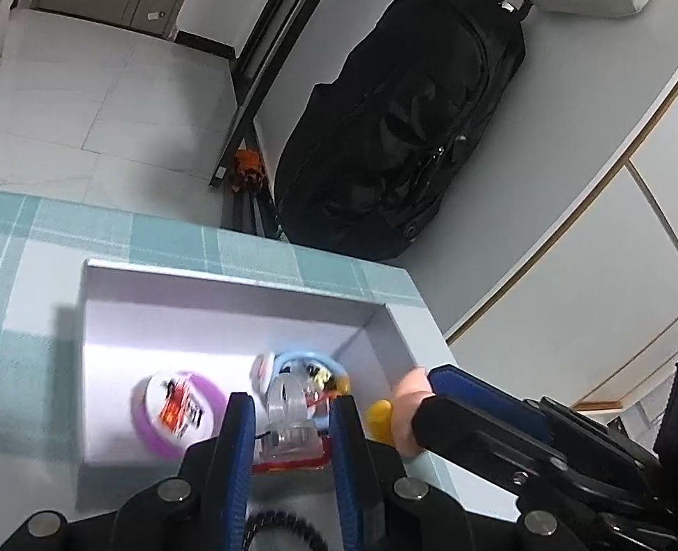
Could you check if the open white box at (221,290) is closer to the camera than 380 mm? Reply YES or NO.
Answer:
YES.
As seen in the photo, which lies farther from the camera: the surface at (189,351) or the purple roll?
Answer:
The surface at (189,351).
